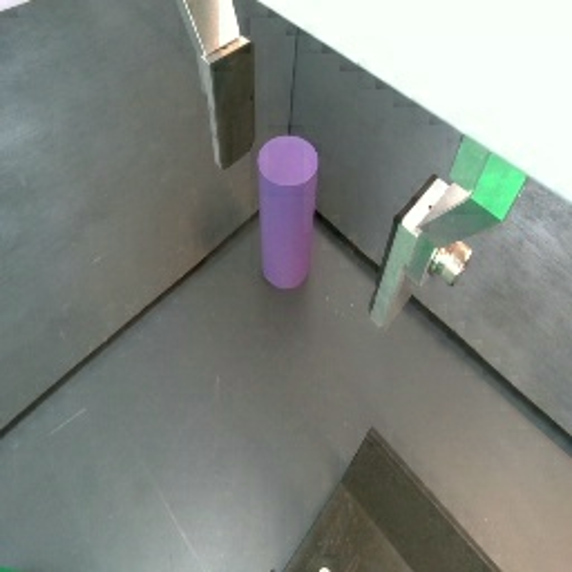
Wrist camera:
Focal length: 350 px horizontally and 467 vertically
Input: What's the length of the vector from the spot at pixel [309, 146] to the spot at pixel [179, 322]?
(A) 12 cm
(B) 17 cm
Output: (B) 17 cm
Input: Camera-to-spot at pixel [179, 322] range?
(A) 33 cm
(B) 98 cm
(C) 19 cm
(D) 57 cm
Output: (A) 33 cm
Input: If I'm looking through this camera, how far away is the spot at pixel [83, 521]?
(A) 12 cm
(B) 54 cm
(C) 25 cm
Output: (C) 25 cm
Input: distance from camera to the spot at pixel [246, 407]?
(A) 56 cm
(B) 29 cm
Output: (B) 29 cm
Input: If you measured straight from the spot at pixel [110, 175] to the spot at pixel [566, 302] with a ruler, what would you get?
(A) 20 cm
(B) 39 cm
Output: (B) 39 cm
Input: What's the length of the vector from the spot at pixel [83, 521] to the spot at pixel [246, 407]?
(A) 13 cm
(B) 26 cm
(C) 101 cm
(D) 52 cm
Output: (A) 13 cm
